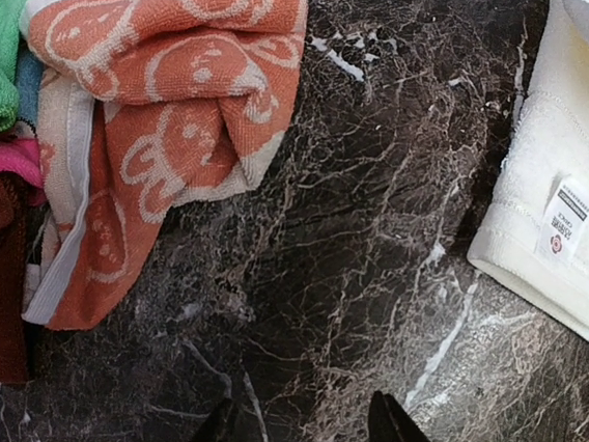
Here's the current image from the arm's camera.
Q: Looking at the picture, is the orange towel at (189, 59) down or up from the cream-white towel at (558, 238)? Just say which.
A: Up
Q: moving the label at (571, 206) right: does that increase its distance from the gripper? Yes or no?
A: Yes
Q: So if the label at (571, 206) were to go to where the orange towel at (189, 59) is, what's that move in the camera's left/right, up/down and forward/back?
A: Left: 0.188 metres, then up: 0.058 metres, then back: 0.018 metres
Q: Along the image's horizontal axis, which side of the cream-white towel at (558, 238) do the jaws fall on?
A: Left
